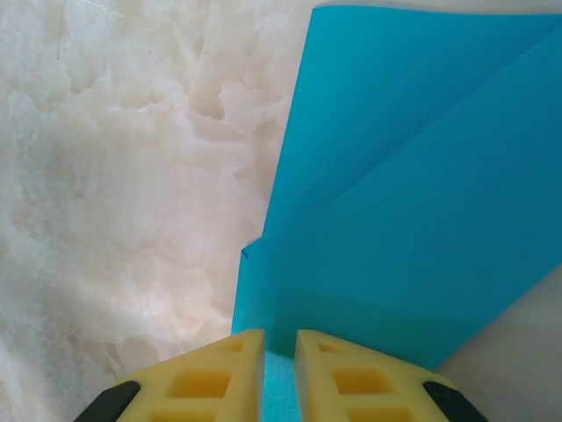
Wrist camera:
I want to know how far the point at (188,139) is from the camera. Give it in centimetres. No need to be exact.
Depth: 11 centimetres.
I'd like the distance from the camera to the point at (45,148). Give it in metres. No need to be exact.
It's roughly 0.16 metres from the lens.
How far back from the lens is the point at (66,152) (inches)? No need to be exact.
Around 6 inches.
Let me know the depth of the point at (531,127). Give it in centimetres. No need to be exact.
6 centimetres, roughly.
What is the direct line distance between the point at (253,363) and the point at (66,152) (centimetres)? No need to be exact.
Looks like 13 centimetres.
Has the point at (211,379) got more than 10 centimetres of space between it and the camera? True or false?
False.
